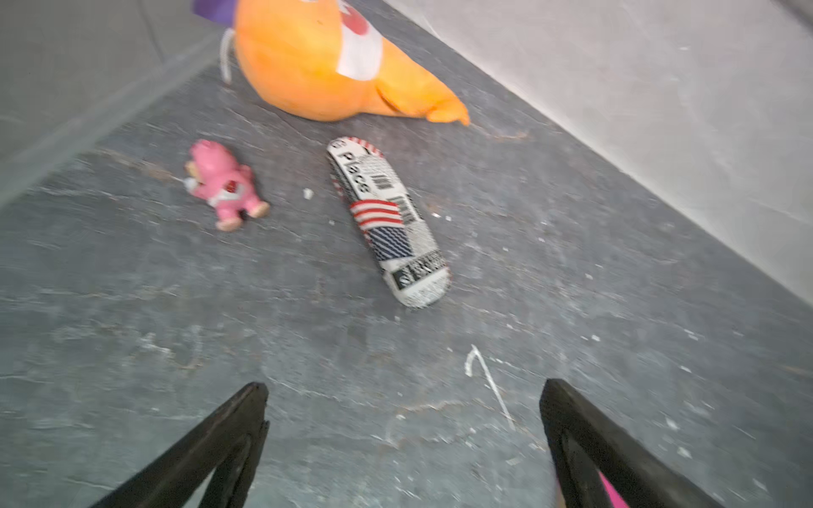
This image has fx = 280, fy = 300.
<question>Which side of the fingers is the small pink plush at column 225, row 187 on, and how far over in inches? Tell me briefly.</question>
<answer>From here, 5.1 in to the left.</answer>
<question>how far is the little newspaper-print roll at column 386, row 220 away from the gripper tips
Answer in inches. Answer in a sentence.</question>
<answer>It's 6.2 in.</answer>
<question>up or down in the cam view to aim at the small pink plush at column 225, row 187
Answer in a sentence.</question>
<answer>It has to go up to point at the small pink plush at column 225, row 187.</answer>
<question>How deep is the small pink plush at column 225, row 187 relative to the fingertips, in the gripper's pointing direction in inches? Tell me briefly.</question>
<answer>Approx. 5.4 in.</answer>
